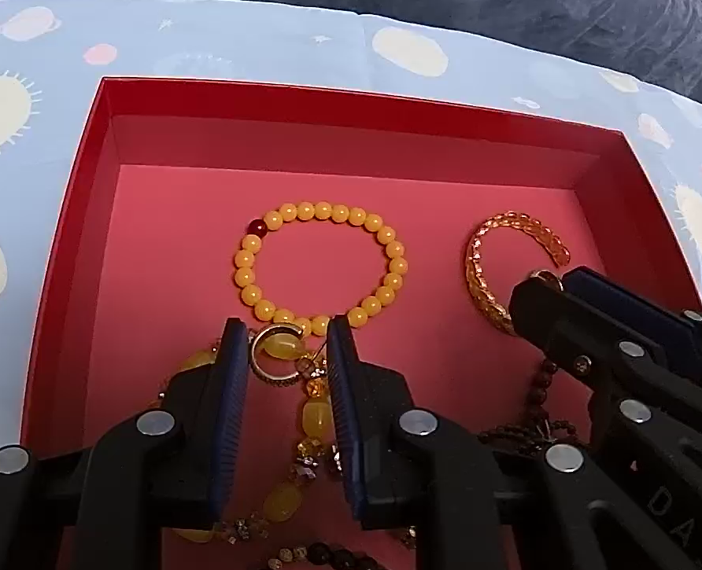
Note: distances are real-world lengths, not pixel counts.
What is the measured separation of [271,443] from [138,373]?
5.0 centimetres

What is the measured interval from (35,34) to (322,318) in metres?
0.233

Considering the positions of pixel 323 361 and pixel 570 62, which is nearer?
pixel 323 361

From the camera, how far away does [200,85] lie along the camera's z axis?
15.4 centimetres

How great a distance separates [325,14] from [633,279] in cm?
23.7

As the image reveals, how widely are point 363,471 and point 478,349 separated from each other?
0.123 m

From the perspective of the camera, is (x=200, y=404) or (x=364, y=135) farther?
(x=364, y=135)

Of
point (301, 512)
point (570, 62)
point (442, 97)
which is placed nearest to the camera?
point (301, 512)

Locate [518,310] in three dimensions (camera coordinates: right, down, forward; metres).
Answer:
(0.052, 0.009, 0.144)

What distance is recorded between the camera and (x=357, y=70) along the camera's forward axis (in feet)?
0.819

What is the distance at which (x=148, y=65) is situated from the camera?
8.54 inches

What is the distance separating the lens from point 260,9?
25.9 cm

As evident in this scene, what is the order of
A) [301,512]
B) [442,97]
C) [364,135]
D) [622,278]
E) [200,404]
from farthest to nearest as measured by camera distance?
[442,97] → [622,278] → [364,135] → [301,512] → [200,404]

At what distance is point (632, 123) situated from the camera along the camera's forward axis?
0.304 metres

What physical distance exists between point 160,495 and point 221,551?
0.285 ft

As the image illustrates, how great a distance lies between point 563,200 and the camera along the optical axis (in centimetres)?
23.9

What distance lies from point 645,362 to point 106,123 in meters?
0.184

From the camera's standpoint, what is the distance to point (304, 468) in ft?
0.492

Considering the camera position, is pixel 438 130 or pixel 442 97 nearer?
pixel 438 130

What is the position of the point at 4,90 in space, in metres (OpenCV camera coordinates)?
(-0.177, -0.095, 0.187)

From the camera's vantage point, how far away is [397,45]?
0.891ft

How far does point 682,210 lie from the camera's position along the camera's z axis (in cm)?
27.4

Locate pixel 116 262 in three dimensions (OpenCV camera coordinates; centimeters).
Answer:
(-8.6, -0.6, 16.4)
